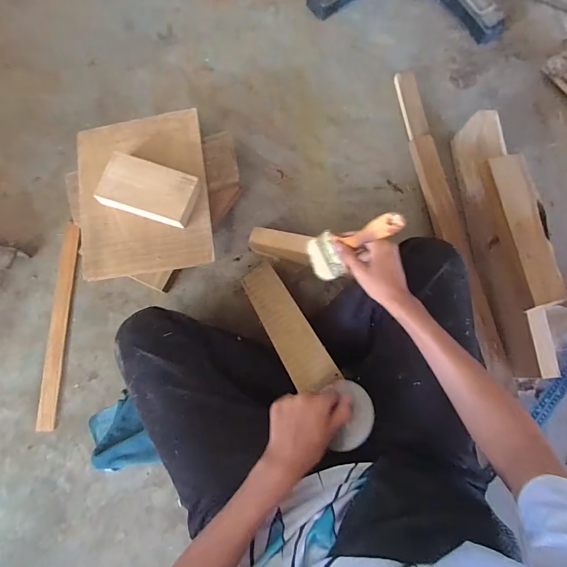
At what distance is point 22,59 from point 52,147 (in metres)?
0.24

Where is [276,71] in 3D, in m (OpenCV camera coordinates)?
(-0.017, -0.517, 0.898)

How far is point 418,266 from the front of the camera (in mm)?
565

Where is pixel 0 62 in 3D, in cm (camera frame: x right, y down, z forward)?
(-66.9, -52.2, 87.2)

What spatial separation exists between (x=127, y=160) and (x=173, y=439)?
48.0 centimetres

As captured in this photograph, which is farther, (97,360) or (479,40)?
(479,40)

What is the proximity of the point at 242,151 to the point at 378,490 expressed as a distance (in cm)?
72.7

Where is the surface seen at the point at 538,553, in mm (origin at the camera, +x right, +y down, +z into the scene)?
(212, 225, 306)

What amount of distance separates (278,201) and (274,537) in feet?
2.07

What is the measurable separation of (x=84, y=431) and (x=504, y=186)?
92.0 cm

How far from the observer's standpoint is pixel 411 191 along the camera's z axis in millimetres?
829

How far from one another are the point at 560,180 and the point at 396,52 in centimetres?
50.2

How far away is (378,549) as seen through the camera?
1.304 feet

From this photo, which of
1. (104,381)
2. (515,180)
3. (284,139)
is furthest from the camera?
(284,139)

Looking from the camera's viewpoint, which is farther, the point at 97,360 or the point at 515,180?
the point at 97,360

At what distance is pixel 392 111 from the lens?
86.9 centimetres

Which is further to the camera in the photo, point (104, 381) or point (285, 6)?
point (285, 6)

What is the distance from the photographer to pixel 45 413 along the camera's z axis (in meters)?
0.73

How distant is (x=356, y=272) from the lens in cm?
53.4

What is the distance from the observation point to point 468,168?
2.609ft

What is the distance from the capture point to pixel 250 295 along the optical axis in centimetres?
72.4

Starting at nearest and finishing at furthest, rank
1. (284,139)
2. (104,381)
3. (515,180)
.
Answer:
(515,180) → (104,381) → (284,139)

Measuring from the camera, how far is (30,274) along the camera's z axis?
79.2cm
